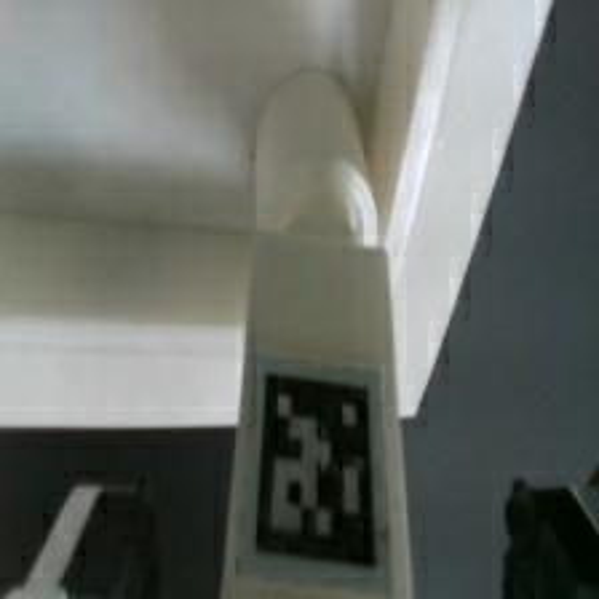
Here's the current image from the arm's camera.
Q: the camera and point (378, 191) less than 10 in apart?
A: yes
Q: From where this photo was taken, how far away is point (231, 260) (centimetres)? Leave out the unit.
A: 13
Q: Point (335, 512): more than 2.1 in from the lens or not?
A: yes
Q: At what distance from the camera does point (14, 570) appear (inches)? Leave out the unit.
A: 8
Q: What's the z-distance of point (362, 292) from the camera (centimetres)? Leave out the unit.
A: 9
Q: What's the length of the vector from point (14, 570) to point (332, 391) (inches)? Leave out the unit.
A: 8
